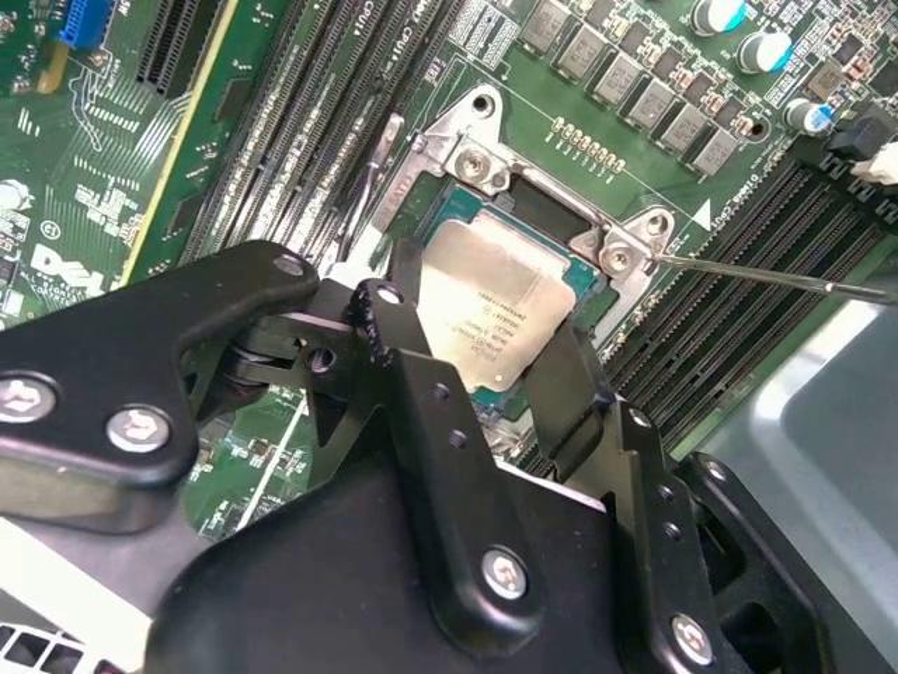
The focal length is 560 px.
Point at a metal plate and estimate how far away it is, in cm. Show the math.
Position in the image: (497, 298)
Opposite edges: (424, 253), (543, 344)
Size in pixels = sqrt((543 - 424)**2 + (344 - 253)**2) = 150 px
Physical size ~ 4.2 cm
Distance from the camera = focal length * physical size / size in pixels = 560 * 4.2 / 150 = 15.7 cm
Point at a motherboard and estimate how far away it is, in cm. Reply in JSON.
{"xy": [491, 132], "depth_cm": 13.8}
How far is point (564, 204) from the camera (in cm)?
14.6
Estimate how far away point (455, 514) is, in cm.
6.5
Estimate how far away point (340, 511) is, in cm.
6.7
